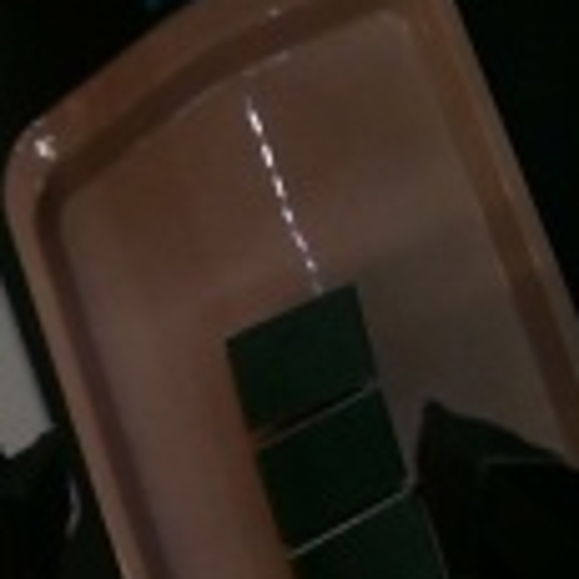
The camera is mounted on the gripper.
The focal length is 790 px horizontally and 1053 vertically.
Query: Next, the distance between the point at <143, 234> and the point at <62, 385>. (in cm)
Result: around 4.6 cm
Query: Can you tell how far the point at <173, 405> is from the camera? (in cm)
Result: around 25.1 cm
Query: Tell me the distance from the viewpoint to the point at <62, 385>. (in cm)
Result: around 24.0 cm
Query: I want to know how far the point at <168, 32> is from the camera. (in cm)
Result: around 25.7 cm
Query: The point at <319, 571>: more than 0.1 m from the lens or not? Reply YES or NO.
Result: YES
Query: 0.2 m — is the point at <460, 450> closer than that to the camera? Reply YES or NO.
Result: YES
